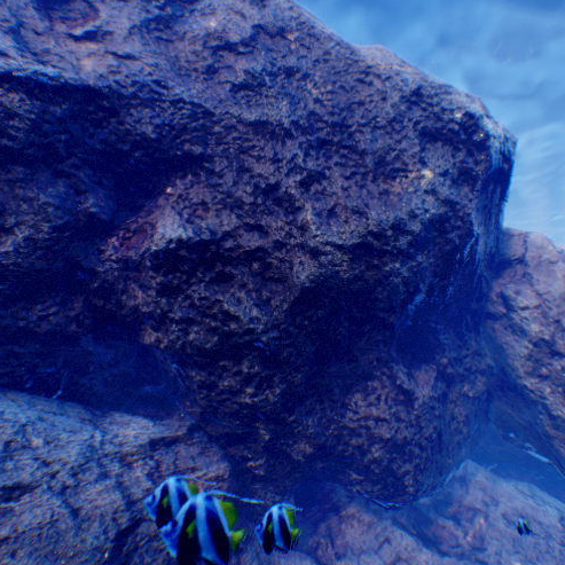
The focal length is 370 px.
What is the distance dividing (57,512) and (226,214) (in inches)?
109

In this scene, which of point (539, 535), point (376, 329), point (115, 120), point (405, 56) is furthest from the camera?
point (405, 56)

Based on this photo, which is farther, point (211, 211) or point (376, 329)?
point (376, 329)

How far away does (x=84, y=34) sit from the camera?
11.5ft

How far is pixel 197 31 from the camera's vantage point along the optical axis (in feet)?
12.4

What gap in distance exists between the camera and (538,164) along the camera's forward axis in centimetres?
1709

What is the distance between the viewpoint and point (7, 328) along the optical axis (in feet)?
10.7

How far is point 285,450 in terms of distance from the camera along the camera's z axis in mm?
4167

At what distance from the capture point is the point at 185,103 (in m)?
3.60

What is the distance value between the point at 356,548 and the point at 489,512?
258cm

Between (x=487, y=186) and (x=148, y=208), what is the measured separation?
3764 mm

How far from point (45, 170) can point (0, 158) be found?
1.00ft

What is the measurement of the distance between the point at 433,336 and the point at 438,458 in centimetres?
171

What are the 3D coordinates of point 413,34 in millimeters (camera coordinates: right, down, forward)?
(3747, -7118, 10024)

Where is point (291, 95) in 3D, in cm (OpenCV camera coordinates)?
(10, -198, 374)

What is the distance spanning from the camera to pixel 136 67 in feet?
11.3

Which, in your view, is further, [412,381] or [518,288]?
[518,288]

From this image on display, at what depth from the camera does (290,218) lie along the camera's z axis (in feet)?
11.8

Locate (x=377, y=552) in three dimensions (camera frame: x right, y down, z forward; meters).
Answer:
(1.26, 3.54, 5.03)

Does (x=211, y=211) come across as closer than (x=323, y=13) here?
Yes

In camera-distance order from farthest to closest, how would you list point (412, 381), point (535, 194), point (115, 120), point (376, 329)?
point (535, 194)
point (412, 381)
point (376, 329)
point (115, 120)

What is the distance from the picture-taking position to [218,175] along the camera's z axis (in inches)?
143

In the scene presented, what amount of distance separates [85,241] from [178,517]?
96.6 inches
